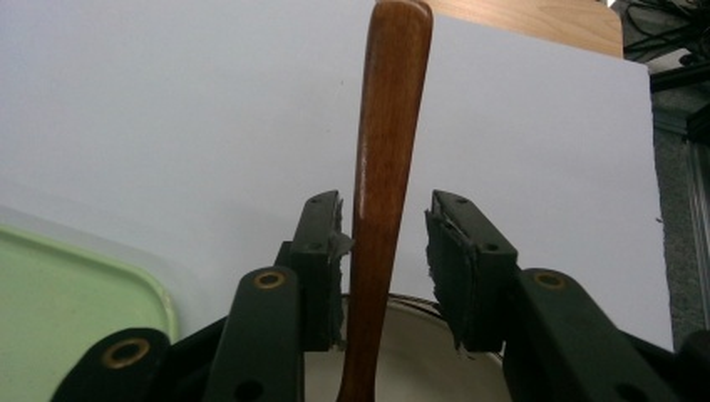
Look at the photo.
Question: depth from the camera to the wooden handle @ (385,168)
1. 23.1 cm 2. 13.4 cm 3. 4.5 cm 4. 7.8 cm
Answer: 4

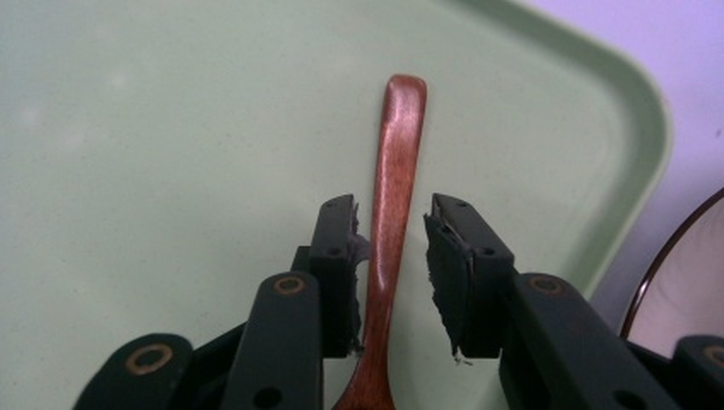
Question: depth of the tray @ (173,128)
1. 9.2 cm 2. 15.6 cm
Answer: 2

